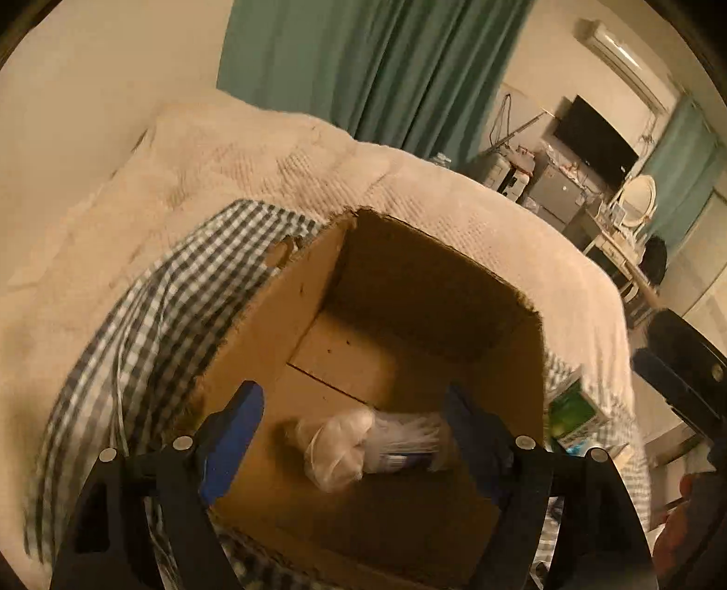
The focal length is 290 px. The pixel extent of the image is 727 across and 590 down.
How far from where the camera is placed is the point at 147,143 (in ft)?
1.388

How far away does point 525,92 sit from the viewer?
144.0cm

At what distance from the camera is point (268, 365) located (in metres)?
0.225

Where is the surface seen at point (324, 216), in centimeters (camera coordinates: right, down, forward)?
(-6.1, -12.7, 44.7)

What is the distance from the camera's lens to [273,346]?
22.1cm

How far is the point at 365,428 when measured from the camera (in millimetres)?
219

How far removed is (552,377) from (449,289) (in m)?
0.293

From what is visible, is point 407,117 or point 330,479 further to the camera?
point 407,117

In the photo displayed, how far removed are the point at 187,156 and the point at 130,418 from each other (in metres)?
0.481

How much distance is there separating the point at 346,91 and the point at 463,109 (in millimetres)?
846

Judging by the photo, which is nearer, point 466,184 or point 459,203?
point 459,203

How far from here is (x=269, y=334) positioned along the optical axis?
0.657 feet

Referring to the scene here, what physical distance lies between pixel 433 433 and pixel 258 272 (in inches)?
10.60

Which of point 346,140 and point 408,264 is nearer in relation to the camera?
point 408,264

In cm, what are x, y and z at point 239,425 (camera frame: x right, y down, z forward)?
(-4.0, 4.2, 8.0)

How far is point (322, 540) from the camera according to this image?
0.182m

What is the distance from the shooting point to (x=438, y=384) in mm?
321
